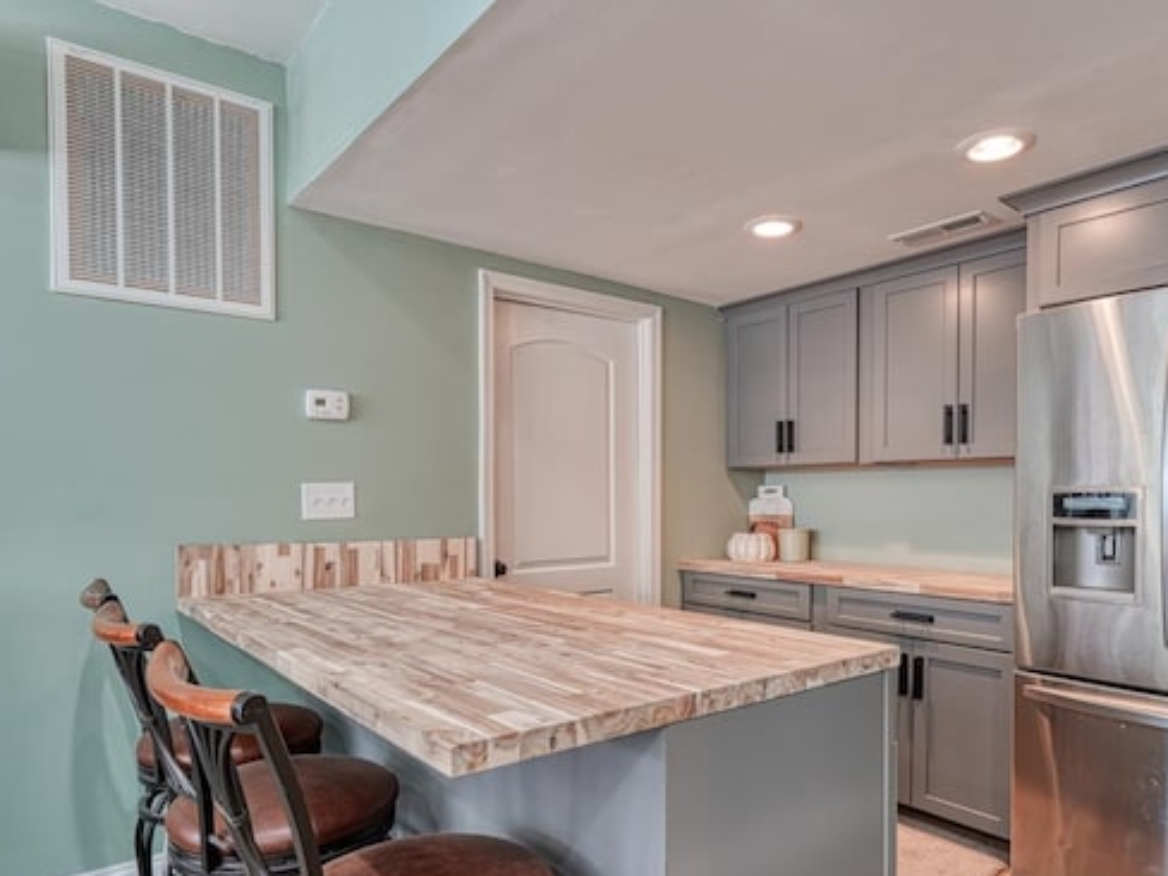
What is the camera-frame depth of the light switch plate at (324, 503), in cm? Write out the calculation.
Edges: (300, 501), (355, 501)
Physical size across the line of sight ≈ 18.9 cm
Size in pixels = 355 - 300 = 55 px
Focal length ≈ 750 px
Depth = focal length · physical size / size in pixels = 750 · 18.9 / 55 = 257.7 cm
